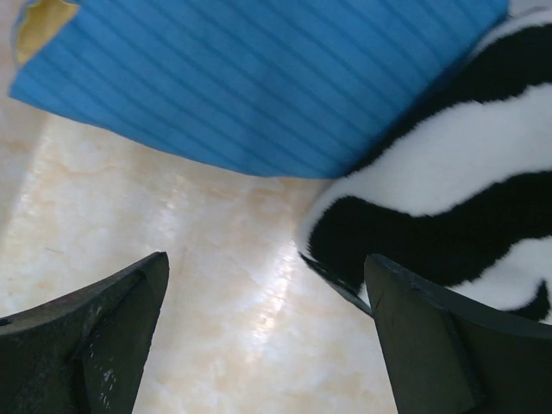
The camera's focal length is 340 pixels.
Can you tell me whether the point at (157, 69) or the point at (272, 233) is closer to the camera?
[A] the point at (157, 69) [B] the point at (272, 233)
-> [A] the point at (157, 69)
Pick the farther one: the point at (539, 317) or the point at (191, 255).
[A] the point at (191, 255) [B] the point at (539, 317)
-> [A] the point at (191, 255)
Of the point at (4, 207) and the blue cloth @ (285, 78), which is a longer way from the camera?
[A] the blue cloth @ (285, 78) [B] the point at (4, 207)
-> [B] the point at (4, 207)
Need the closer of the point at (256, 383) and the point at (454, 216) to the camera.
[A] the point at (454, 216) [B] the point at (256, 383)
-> [A] the point at (454, 216)
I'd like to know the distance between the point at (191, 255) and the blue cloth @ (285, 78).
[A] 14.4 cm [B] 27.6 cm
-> [A] 14.4 cm
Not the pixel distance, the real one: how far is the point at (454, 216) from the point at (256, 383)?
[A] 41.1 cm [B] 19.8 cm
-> [B] 19.8 cm
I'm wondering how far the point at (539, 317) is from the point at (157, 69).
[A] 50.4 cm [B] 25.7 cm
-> [B] 25.7 cm
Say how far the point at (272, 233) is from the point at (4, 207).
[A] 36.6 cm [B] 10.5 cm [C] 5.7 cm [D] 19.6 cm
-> [D] 19.6 cm
